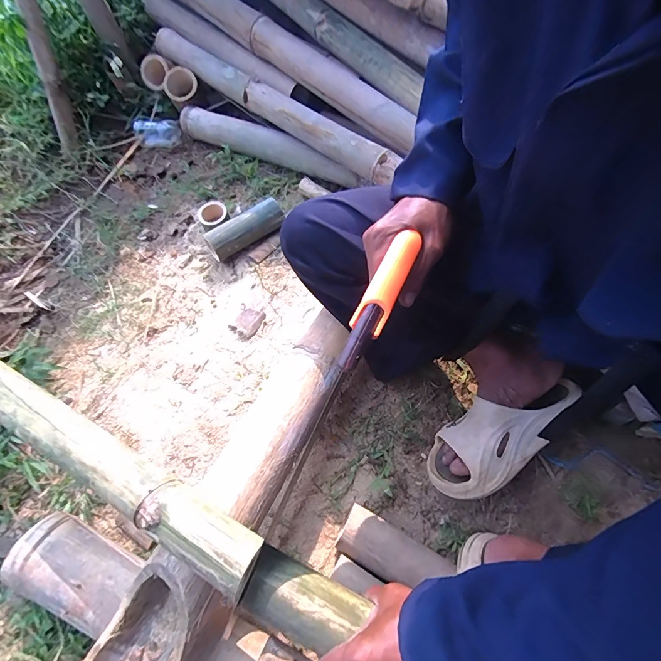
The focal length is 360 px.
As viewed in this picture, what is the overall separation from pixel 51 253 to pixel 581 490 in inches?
43.44

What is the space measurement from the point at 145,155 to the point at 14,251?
0.362 m

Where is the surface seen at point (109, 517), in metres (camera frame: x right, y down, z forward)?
(-0.329, 0.279, 0.534)

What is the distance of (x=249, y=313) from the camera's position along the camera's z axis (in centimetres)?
67.9

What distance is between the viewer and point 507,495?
55.0cm

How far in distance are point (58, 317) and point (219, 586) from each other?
2.132 ft

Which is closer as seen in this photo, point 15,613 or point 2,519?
point 15,613

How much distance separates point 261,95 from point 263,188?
192 millimetres

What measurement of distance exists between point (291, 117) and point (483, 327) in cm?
59.2

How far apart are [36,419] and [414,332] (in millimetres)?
477

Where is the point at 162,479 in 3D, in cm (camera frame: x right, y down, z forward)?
(-17.8, 15.7, 37.9)

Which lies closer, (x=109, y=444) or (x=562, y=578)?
(x=562, y=578)

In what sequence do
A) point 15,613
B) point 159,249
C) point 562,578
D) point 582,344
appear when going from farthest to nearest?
point 159,249 → point 15,613 → point 582,344 → point 562,578

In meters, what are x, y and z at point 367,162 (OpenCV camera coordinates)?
(0.072, -0.328, 0.702)

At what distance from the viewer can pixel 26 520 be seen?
54.5 cm

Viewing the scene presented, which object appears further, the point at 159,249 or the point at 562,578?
the point at 159,249

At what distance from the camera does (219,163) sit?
2.773 feet

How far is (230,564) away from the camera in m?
0.327

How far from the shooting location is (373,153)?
0.698 m

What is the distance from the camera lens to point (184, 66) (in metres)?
0.848

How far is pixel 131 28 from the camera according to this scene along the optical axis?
89.2 cm

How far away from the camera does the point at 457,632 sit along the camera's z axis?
26.6 centimetres

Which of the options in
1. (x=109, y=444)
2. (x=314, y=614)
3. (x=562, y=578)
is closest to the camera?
(x=562, y=578)
